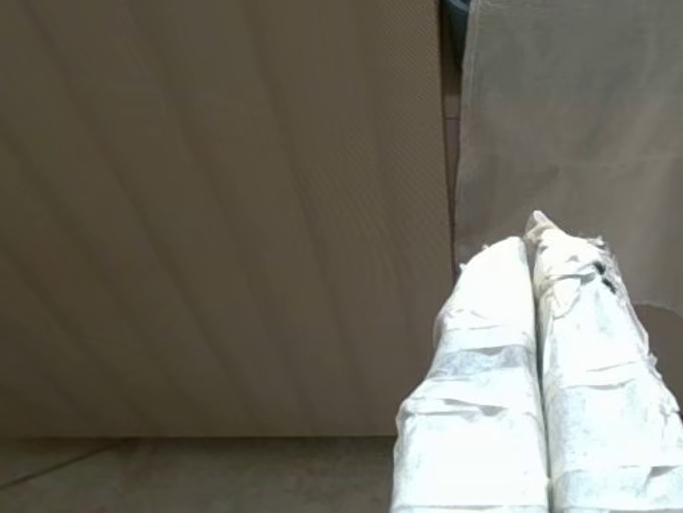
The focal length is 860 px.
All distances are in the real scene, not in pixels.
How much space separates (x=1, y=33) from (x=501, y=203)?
230 mm

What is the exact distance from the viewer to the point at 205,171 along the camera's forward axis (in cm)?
42.2

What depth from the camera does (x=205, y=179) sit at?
0.426 meters

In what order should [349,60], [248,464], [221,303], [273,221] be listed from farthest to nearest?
[248,464] > [221,303] > [273,221] > [349,60]

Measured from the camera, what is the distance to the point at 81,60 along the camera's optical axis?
1.213ft

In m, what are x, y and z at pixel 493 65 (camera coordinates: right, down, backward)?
(0.065, -0.081, -0.363)

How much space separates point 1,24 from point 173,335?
0.819 ft

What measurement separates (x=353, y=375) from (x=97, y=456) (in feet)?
0.939

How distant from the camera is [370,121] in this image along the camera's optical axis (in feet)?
1.252

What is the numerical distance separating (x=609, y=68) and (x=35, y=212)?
295mm

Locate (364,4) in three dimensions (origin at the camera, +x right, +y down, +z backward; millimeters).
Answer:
(9, -95, -329)

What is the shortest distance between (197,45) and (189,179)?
0.087 m

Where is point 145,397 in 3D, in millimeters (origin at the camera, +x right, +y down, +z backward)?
(-142, 104, -645)

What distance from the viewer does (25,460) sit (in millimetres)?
763

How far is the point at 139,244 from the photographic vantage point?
477mm

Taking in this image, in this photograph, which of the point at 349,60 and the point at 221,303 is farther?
the point at 221,303

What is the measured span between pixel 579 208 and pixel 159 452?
0.468 metres

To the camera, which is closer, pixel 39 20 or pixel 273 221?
pixel 39 20

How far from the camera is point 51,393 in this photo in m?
0.653

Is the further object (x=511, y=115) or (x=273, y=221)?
(x=273, y=221)

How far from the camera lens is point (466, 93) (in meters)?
0.373

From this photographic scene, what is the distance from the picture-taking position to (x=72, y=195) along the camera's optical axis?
446 mm

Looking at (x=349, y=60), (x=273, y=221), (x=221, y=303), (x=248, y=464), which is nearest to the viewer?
(x=349, y=60)
